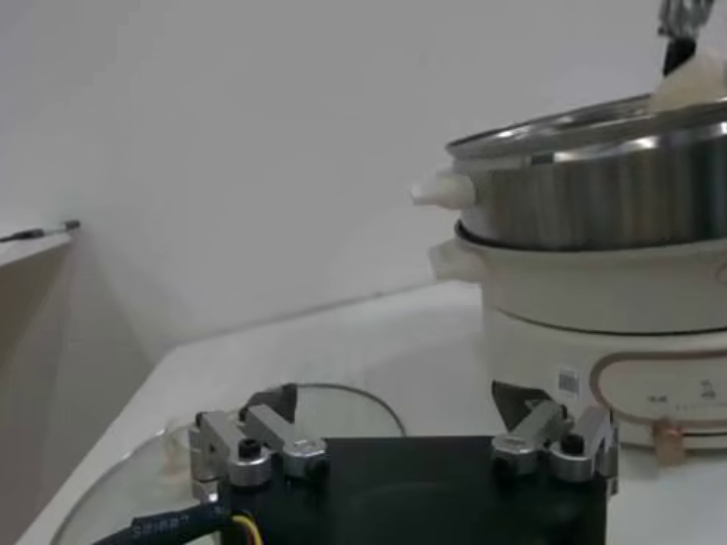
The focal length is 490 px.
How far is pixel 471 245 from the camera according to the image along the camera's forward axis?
0.371 m

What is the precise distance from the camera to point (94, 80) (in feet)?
2.194

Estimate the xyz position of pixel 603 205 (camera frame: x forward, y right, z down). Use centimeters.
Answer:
(27.5, 13.7, -3.8)

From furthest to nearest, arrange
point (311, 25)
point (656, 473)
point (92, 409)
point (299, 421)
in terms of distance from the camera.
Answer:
1. point (92, 409)
2. point (311, 25)
3. point (299, 421)
4. point (656, 473)

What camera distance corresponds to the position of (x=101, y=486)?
0.433m

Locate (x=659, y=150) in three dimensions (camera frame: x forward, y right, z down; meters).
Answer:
(0.252, 0.156, -0.064)

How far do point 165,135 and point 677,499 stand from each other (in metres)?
0.703

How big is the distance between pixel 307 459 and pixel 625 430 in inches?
9.80

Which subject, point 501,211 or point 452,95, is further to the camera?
point 452,95

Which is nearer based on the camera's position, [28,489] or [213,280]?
[213,280]

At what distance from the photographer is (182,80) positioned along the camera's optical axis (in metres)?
0.674

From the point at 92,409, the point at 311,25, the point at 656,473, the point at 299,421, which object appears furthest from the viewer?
the point at 92,409

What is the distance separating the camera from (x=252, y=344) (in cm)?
69.7

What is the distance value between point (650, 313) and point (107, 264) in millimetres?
719

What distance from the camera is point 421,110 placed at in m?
0.698

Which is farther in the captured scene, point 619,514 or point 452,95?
point 452,95

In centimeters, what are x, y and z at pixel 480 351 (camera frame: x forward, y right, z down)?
(52.1, 12.6, 8.5)

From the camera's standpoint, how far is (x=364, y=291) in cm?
76.7

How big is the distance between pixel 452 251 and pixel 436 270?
22 mm

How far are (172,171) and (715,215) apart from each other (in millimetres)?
657

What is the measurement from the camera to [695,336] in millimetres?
277

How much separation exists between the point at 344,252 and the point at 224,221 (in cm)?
18.5

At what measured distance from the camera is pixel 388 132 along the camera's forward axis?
0.705 metres
